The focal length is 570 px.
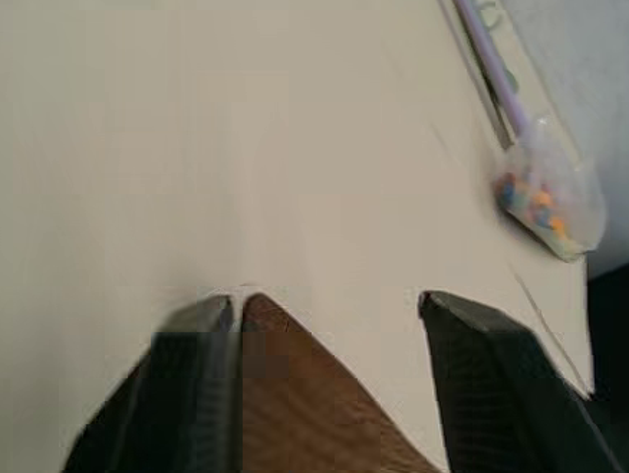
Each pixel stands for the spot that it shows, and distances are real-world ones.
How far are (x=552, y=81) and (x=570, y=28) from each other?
6.6 cm

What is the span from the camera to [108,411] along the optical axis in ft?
0.217

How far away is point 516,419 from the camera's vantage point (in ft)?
0.214

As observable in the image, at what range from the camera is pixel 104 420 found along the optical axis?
2.57 inches

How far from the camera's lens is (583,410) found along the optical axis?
0.213ft

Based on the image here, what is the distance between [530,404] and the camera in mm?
65

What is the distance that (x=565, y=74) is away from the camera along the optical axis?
0.720 metres

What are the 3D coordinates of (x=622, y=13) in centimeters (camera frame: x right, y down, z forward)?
(34.6, -25.0, 66.5)

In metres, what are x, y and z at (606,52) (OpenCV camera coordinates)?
(0.343, -0.216, 0.694)

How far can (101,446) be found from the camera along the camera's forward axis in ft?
0.205

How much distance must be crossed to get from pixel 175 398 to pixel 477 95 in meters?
0.500

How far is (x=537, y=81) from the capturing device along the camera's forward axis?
0.726m

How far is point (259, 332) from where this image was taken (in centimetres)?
12.7

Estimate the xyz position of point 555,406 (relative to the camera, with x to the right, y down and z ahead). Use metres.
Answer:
(0.027, 0.019, 0.065)
